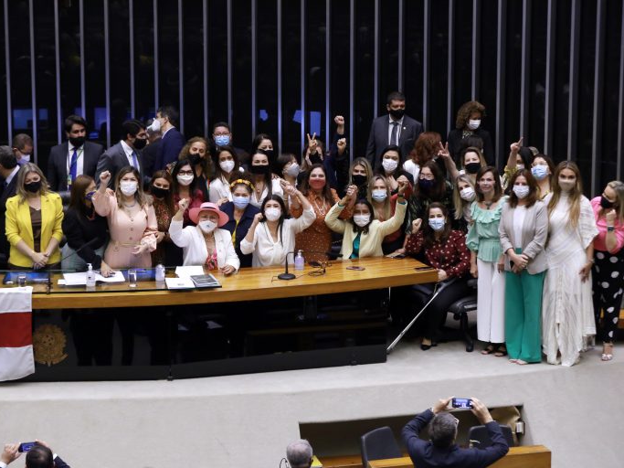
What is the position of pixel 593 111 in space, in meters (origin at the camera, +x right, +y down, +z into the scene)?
(2.57, -1.12, 16.79)

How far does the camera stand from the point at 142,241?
523 inches

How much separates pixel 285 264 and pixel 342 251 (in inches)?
35.0

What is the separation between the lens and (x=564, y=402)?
44.6 feet

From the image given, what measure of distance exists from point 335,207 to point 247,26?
433cm

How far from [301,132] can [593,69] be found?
9.98ft

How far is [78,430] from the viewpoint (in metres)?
12.1

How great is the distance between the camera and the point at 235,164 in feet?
48.2

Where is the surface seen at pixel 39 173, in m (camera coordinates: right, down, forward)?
(-1.99, -0.44, 13.36)

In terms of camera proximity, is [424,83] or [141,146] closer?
[141,146]

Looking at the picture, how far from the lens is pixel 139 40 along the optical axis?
17806 millimetres

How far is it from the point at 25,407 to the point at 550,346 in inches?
160

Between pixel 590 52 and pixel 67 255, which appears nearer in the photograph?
pixel 67 255

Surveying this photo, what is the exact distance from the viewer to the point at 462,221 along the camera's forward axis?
1455 cm

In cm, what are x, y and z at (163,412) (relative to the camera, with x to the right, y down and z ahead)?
(-100, 120, 1233)

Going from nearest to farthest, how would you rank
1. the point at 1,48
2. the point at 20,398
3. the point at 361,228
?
the point at 20,398, the point at 361,228, the point at 1,48

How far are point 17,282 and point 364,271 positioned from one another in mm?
2664

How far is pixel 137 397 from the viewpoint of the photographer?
40.5 ft

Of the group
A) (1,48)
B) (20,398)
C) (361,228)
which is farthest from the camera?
(1,48)

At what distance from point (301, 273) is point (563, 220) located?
1.98 metres

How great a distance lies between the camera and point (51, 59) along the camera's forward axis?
1772cm

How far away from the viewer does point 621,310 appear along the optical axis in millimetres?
15360

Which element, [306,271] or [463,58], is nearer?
[306,271]
